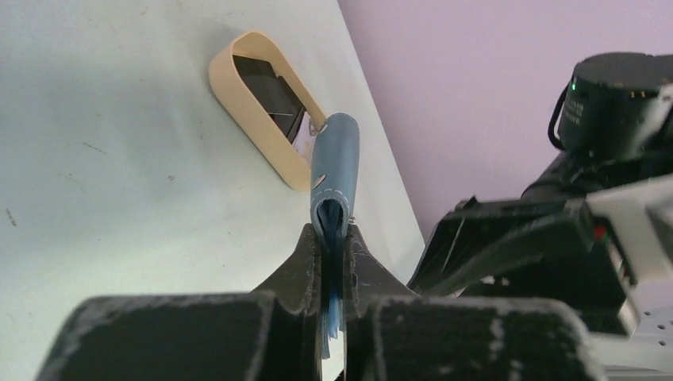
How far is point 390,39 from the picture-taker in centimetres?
75.7

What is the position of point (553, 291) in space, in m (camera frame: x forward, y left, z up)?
(0.218, -0.138, -0.064)

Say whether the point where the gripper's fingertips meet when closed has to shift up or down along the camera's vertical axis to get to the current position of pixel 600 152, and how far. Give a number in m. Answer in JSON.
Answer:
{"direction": "up", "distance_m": 0.044}

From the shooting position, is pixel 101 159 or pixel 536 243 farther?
pixel 101 159

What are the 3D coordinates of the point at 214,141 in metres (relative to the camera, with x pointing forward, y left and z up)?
(0.332, 0.121, 0.049)

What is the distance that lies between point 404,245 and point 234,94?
16.69 inches

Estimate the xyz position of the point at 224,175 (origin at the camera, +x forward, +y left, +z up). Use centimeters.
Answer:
(32.9, 11.0, 1.5)

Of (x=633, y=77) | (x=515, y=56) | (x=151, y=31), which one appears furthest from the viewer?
(x=515, y=56)

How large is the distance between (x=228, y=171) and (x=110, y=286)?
0.147 meters

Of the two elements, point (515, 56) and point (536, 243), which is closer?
point (536, 243)

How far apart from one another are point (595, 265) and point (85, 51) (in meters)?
0.374

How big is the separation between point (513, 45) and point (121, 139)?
2.234 ft

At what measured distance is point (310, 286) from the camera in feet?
0.271

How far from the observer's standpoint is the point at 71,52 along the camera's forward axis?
0.245 metres

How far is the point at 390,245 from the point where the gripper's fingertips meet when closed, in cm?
45.5

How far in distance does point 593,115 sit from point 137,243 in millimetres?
321

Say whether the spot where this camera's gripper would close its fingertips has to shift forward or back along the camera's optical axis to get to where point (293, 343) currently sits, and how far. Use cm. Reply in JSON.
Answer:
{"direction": "back", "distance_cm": 10.3}

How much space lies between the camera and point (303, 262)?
100 mm

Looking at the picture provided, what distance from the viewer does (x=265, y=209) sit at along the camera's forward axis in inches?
14.26

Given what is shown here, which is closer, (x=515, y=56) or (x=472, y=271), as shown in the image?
(x=472, y=271)

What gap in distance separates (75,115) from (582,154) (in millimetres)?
353

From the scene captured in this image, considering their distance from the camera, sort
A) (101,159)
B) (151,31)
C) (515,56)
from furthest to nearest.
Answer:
(515,56), (151,31), (101,159)

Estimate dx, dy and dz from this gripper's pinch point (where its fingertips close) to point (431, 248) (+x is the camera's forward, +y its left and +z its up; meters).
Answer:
(0.098, -0.069, -0.024)

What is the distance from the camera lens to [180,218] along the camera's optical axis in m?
0.277

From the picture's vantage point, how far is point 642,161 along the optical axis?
0.745 feet

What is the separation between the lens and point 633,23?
1.854 ft

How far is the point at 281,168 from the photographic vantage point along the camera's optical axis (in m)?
0.383
